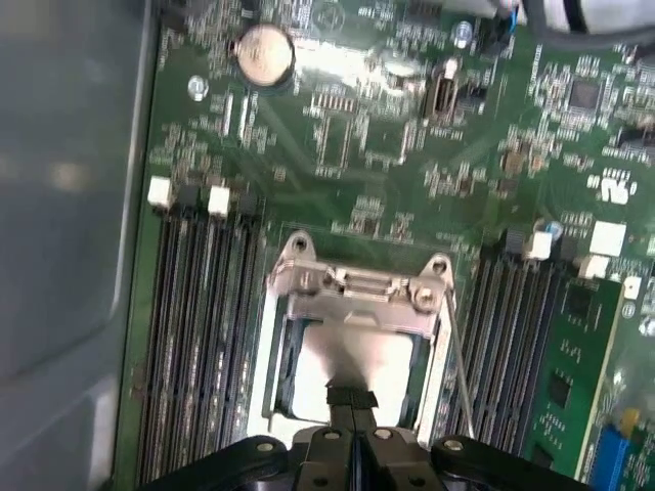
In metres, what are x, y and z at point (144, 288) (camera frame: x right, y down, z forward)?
(-0.071, 0.015, 0.159)

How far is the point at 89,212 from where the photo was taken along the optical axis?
0.417 feet

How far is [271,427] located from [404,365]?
59 mm

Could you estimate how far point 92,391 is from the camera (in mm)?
148

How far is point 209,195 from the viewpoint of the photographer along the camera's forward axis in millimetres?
143

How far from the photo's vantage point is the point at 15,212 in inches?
3.74

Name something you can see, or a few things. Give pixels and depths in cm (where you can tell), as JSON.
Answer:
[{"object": "green motherboard", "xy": [389, 154], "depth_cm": 15.7}, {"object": "cpu", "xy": [373, 361], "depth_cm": 15.8}, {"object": "green memory strip", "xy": [568, 388], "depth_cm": 14.7}, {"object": "thin socket lever wire", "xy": [461, 368]}]

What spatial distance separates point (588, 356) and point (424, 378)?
6.0 centimetres

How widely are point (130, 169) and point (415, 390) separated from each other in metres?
0.14

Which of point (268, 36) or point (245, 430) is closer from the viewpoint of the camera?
point (268, 36)

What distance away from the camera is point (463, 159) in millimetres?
158

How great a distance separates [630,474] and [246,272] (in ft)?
0.56

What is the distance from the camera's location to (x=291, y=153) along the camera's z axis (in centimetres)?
15.6

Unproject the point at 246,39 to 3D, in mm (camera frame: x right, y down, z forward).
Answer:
(-29, -77, 145)

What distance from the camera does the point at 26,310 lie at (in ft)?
0.34

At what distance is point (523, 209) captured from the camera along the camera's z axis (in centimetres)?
16.1

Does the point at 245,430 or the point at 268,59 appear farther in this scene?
the point at 245,430
